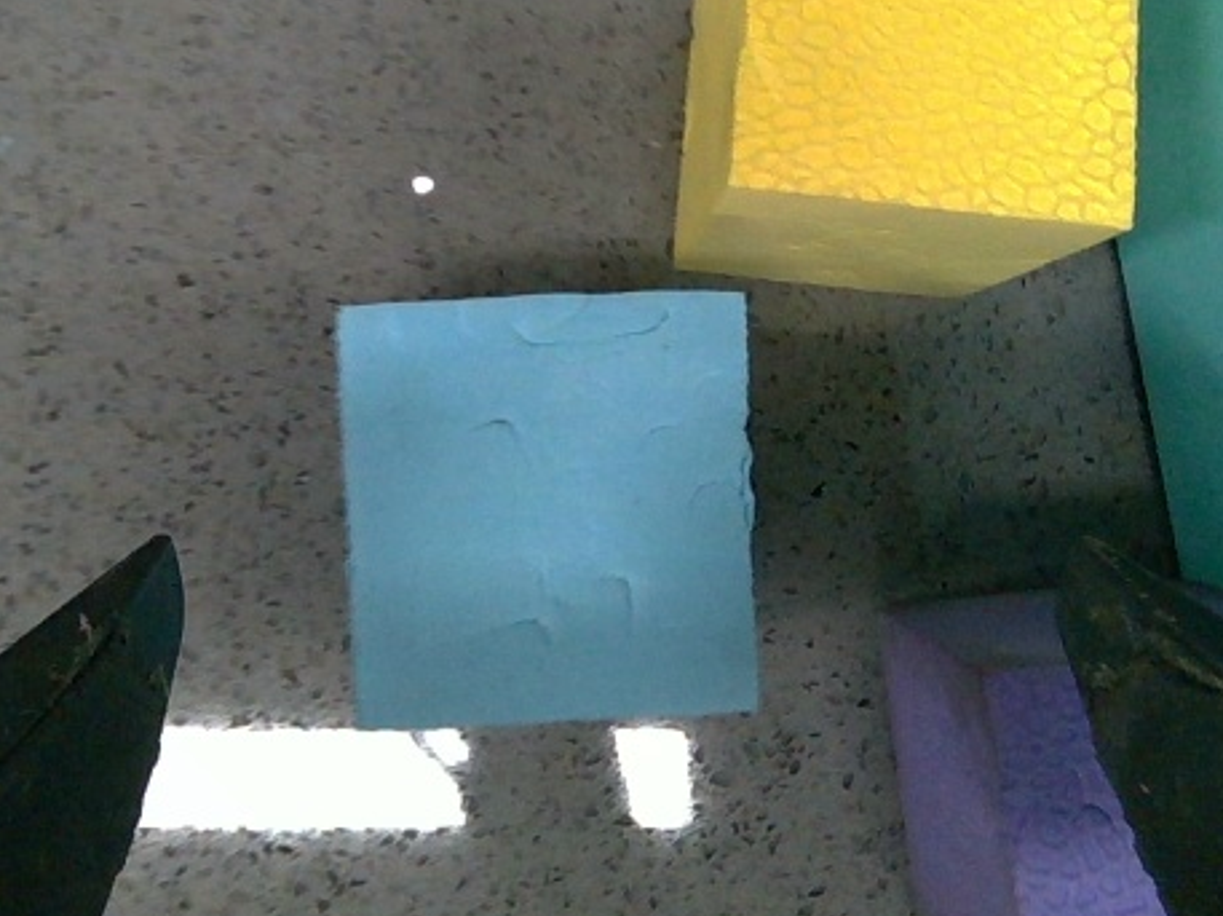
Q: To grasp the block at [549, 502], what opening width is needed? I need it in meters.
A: 0.057m
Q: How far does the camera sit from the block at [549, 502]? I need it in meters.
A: 0.151m
